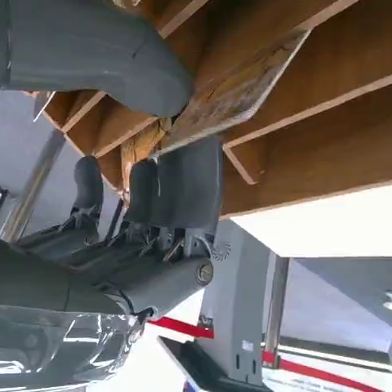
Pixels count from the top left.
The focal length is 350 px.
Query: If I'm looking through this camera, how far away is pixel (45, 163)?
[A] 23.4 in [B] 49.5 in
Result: B
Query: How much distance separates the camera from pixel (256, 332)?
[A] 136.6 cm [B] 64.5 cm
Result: A
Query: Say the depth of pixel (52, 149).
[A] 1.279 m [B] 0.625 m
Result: A
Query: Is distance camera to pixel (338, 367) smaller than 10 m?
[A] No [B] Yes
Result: B
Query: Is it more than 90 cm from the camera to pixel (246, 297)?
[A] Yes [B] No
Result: A
